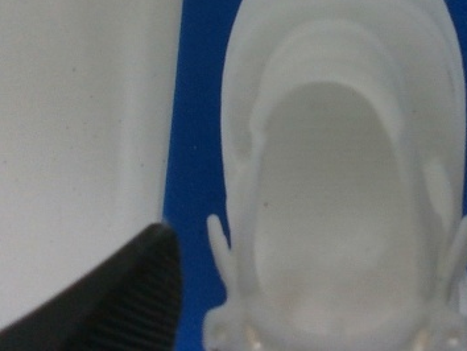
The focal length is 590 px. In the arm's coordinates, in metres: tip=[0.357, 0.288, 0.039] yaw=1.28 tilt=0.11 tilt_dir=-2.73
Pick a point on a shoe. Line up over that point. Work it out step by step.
Shoe: pixel (341, 140)
Spot straight below the gripper: (344, 237)
Error right in the image: about -0.001 m
Error up in the image: about 0.024 m
Image right, in the arm's axes = (cos(yaw), sin(yaw)) = (cos(1.28), sin(1.28)) = (0.287, 0.958)
Image up, in the arm's axes = (-sin(yaw), cos(yaw)) = (-0.958, 0.287)
Move = error right * image right + error up * image up = -0.001 * (0.287, 0.958) + 0.024 * (-0.958, 0.287) = (-0.023, 0.006) m
New position = tip + move = (0.357, 0.288) + (-0.023, 0.006) = (0.334, 0.294) m
Length of the move = sqrt((-0.023)^2 + 0.006^2) = 0.024 m
Lined up to begin with (within 0.02 m)? 0.024 >= 0.02, so no
